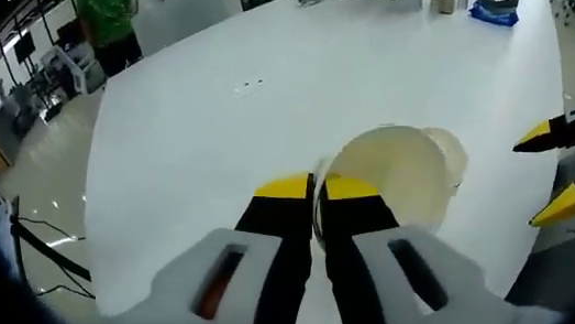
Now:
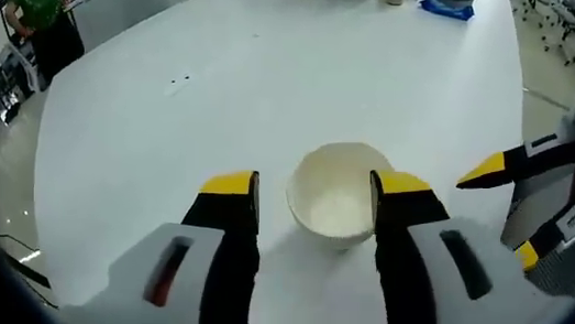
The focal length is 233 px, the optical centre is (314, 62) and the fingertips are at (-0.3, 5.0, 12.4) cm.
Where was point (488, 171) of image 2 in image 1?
[538, 134]
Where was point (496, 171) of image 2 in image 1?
[544, 133]
